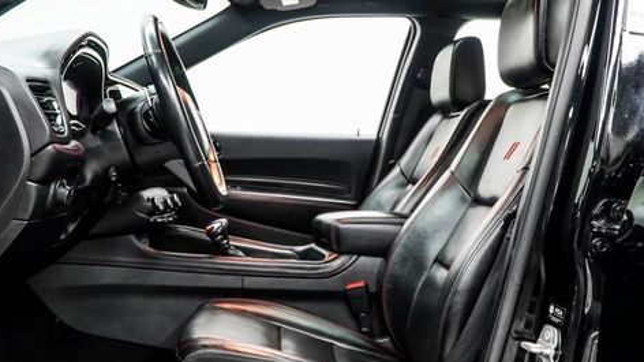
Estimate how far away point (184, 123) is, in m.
1.252
